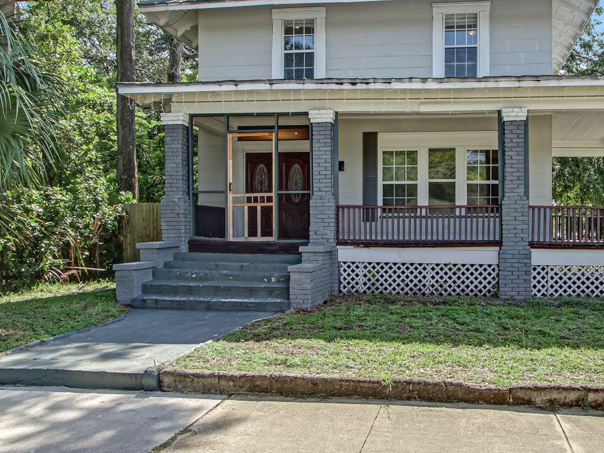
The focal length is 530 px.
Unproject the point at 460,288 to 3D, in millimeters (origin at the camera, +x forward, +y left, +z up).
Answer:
(9933, -3080, -1200)

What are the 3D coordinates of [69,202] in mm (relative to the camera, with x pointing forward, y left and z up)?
(12487, 4828, 536)

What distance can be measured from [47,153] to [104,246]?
5.05 m

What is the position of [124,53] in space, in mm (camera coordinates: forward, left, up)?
(16115, 4881, 4942)

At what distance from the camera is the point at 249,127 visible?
12.7m

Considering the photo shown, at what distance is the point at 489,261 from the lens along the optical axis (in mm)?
9650

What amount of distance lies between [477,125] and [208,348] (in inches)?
326

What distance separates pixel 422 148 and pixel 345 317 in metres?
5.89

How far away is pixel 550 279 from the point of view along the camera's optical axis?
31.0 ft

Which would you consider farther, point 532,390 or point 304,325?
point 304,325

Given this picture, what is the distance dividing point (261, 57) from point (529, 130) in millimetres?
6384

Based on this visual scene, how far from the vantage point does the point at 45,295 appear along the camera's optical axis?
10.9 meters

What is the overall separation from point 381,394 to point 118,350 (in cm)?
328

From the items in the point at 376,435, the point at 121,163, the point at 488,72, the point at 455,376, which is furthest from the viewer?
the point at 121,163

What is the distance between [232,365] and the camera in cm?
566

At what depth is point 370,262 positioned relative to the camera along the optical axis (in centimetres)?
1023

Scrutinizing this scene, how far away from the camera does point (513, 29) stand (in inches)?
429

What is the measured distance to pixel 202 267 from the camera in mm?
10238

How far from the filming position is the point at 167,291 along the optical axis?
9.60 meters

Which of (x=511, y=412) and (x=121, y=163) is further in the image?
(x=121, y=163)

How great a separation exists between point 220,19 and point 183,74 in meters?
15.3

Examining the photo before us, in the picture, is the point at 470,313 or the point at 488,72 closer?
the point at 470,313

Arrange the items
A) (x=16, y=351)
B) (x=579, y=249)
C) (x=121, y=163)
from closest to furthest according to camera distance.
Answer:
(x=16, y=351) < (x=579, y=249) < (x=121, y=163)
